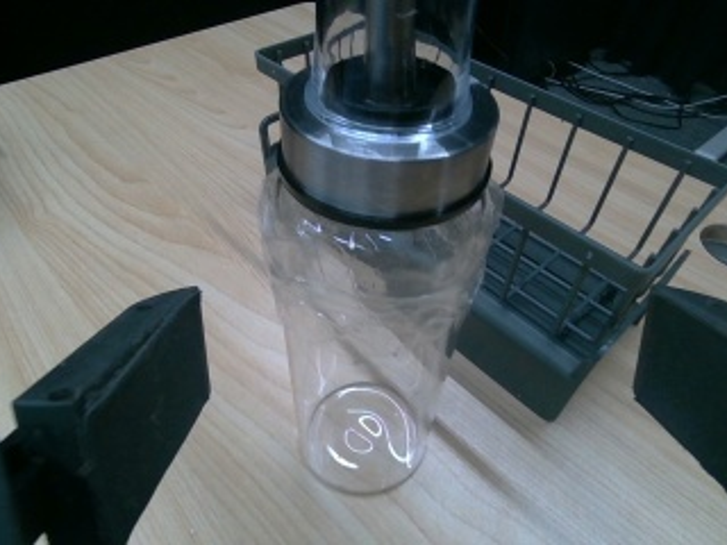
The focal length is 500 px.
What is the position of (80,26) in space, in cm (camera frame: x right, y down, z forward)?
(-71.7, -62.6, 125.4)

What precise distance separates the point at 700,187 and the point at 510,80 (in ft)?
0.72

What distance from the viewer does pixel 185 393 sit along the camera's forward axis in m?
0.08

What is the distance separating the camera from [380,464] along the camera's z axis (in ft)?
0.63

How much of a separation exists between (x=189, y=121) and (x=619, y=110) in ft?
5.71

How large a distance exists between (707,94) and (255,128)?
2.01 meters

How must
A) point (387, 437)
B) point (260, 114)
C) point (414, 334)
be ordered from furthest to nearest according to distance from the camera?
point (260, 114) > point (387, 437) > point (414, 334)

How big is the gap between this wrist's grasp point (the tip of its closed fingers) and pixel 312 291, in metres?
0.03

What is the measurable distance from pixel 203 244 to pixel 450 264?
0.768 feet

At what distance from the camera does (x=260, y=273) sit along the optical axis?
0.30 meters

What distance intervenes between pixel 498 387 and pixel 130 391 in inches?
8.34

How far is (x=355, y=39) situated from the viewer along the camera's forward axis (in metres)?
0.09

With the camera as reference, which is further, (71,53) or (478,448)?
(71,53)

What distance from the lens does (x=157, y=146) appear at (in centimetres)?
39.0

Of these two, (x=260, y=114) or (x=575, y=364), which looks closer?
(x=575, y=364)

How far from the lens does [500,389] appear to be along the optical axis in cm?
24.7

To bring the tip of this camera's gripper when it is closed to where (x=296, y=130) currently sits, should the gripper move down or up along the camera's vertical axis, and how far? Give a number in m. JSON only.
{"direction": "up", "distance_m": 0.035}

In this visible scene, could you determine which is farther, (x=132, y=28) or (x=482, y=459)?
(x=132, y=28)

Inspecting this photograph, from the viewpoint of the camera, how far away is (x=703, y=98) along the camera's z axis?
177.9 centimetres

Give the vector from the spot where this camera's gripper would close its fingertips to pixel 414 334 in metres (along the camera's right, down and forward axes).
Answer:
(0.003, 0.010, 0.020)

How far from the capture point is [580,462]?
222 mm

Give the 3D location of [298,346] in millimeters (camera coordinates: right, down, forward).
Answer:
(-19, 22, 146)

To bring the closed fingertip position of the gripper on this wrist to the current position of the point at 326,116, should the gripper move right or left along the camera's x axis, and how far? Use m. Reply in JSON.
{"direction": "left", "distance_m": 0.018}

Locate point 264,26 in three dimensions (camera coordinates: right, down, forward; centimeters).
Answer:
(-11.4, -28.5, 57.0)

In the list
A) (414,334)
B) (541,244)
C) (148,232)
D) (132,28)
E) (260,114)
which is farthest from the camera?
(132,28)

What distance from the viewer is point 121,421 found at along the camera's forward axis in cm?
6.5

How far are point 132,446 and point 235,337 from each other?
0.20m
